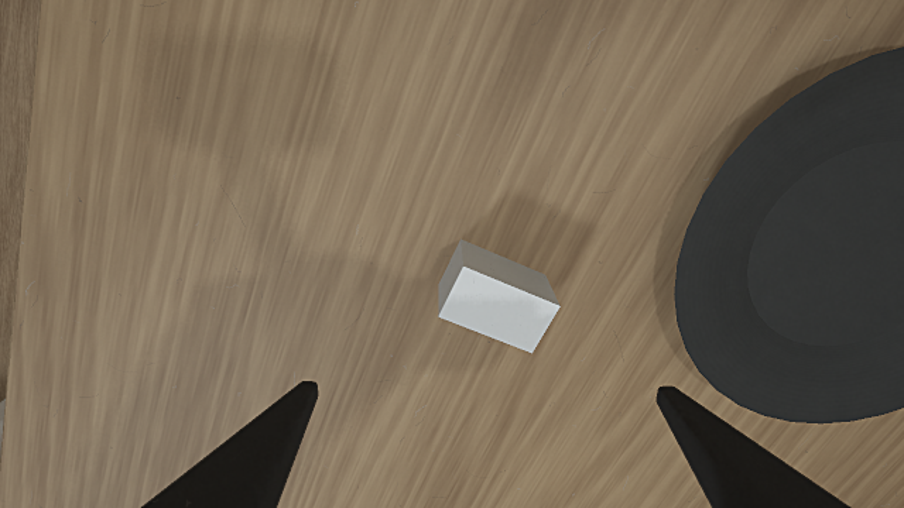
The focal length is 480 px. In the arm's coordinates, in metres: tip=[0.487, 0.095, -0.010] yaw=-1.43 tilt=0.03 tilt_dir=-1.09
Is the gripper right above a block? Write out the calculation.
Block: pixel (496, 297)
Where the gripper would land: (474, 295)
Error right in the picture ≈ 0.009 m
Error up in the picture ≈ 0.000 m
Picture right, in the arm's axes = (cos(yaw), sin(yaw)) = (cos(-1.43), sin(-1.43)) = (0.140, -0.990)
Picture up, in the arm's axes = (-sin(yaw), cos(yaw)) = (0.990, 0.140)
Move = error right * picture right + error up * picture up = 0.009 * (0.140, -0.990) + 0.000 * (0.990, 0.140) = (0.001, -0.009) m
Target = tip + move = (0.487, 0.095) + (0.001, -0.009) = (0.488, 0.086) m
Length of the move = sqrt(0.001^2 + (-0.009)^2) = 0.009 m
Lined up (within 0.02 m)? 0.009 < 0.02, so yes
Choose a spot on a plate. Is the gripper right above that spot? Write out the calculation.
Plate: pixel (805, 256)
Where the gripper would land: (474, 295)
Error right in the picture ≈ 0.150 m
Error up in the picture ≈ 0.006 m
Picture right, in the arm's axes = (cos(yaw), sin(yaw)) = (cos(-1.43), sin(-1.43)) = (0.140, -0.990)
Picture up, in the arm's axes = (-sin(yaw), cos(yaw)) = (0.990, 0.140)
Move = error right * picture right + error up * picture up = 0.150 * (0.140, -0.990) + 0.006 * (0.990, 0.140) = (0.027, -0.148) m
Target = tip + move = (0.487, 0.095) + (0.027, -0.148) = (0.514, -0.053) m
Length of the move = sqrt(0.027^2 + (-0.148)^2) = 0.150 m
Lined up (within 0.02 m)? 0.150 >= 0.02, so no
